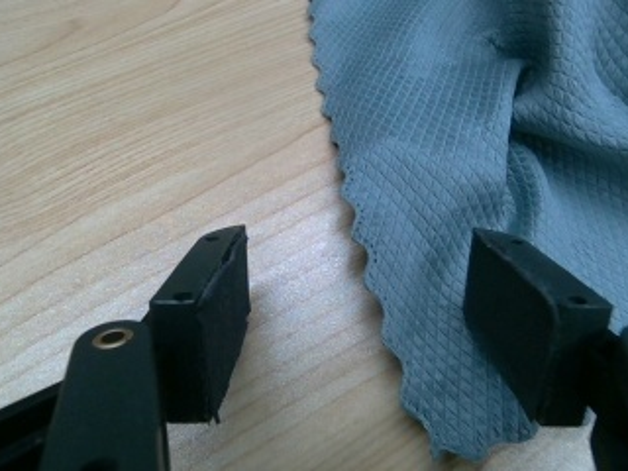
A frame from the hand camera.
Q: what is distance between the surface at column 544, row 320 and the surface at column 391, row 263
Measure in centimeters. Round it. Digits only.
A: 4
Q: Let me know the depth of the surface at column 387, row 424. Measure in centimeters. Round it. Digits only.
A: 9
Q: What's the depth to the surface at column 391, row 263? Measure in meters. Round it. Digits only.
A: 0.10
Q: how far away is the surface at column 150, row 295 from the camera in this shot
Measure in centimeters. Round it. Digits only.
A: 11
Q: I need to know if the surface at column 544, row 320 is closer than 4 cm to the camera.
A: No.
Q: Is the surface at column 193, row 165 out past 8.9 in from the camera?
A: No.
